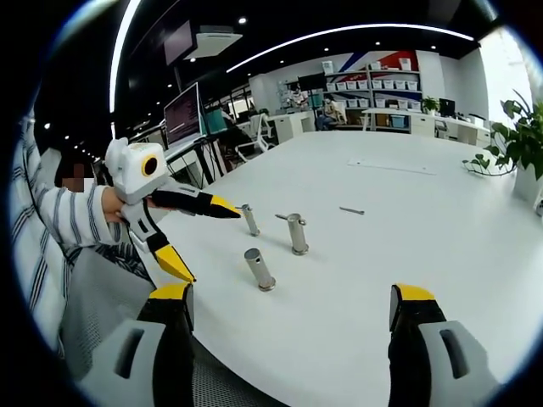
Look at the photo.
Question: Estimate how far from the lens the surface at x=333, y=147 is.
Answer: Approx. 0.72 meters

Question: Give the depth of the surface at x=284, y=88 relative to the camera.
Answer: Approx. 5.00 meters

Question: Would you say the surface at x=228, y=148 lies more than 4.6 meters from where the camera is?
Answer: No

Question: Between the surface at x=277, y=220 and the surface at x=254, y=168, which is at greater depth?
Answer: The surface at x=254, y=168

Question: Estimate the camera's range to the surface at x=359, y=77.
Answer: Approx. 3.74 meters

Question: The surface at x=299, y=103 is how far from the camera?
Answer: Approx. 4.11 meters

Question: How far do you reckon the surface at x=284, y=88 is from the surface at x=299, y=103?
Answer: Approx. 1.56 meters

